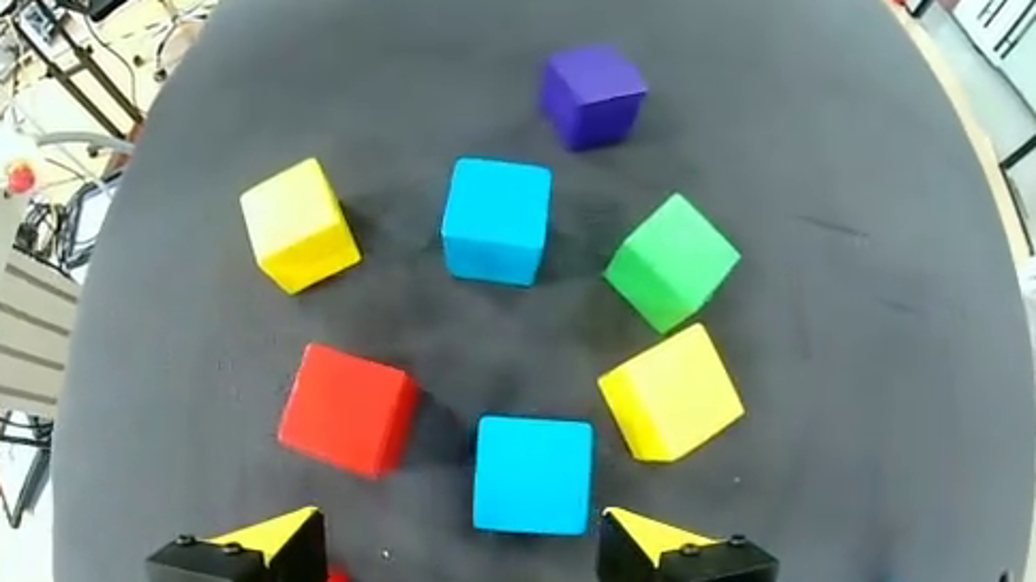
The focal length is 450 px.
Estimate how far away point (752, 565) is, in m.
0.064
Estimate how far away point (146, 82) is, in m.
1.126
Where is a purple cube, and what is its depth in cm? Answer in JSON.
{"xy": [591, 95], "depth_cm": 14.0}
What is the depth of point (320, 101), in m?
0.176
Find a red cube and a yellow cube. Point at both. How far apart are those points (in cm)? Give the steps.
Red cube: at (352, 409), depth ≈ 11.6 cm
Yellow cube: at (673, 394), depth ≈ 11.5 cm
Difference across the image ≈ 8.6 cm
Depth difference = 11.6 − 11.5 = 0.1 cm
Distance = √(difference across the image² + depth difference²) = √(8.6² + 0.1²) = 8.6 cm
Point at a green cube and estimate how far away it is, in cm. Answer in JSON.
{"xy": [673, 262], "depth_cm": 12.5}
